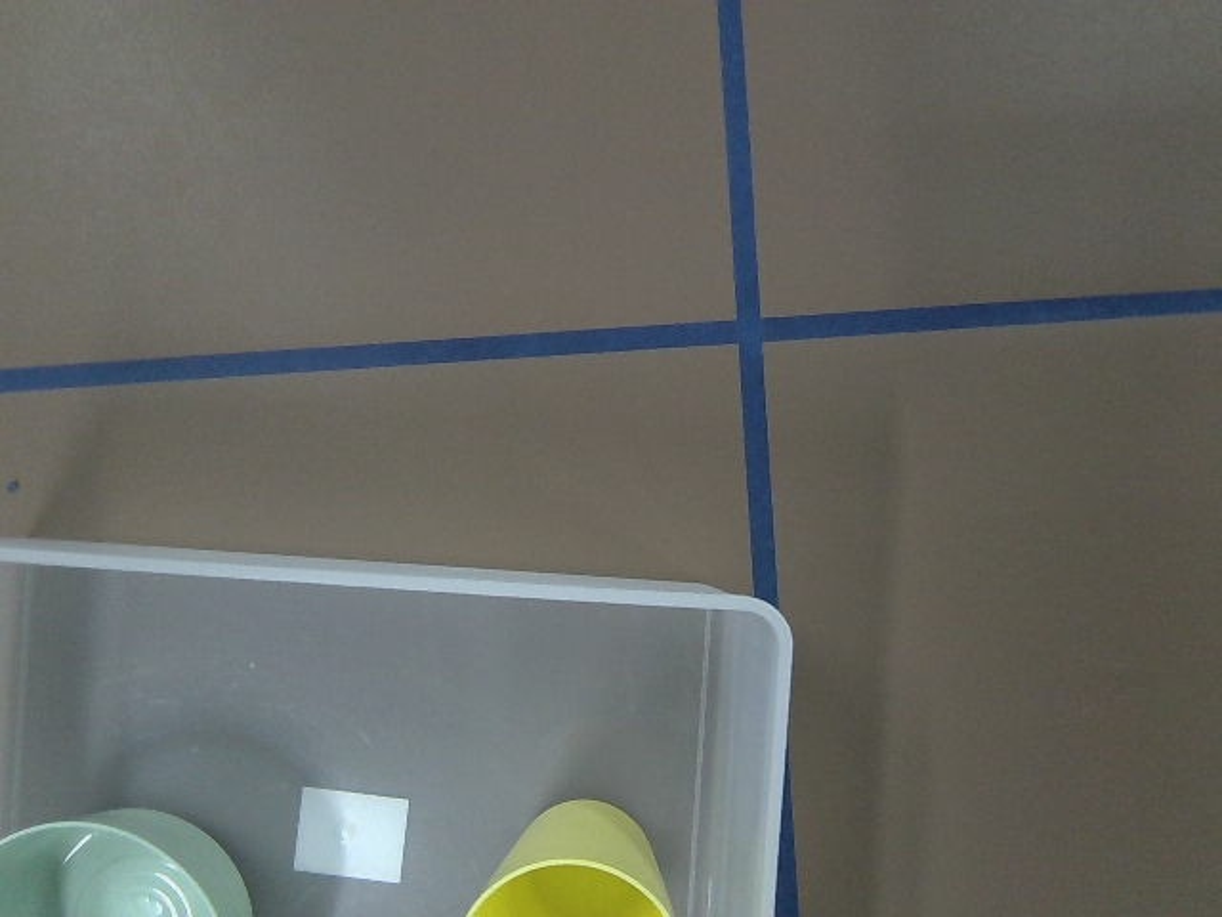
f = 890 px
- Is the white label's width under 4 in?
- yes
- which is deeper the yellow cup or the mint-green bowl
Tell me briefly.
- The more distant is the mint-green bowl.
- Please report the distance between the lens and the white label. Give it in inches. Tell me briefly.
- That's 14.5 in.
